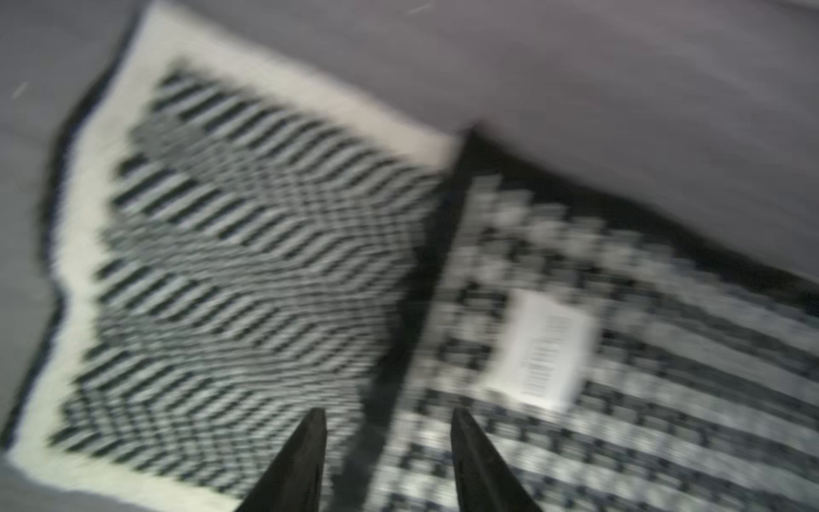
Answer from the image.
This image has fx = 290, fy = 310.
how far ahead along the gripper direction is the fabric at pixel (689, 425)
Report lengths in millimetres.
~39mm

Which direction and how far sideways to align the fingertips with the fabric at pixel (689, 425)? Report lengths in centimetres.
right: 15.5cm

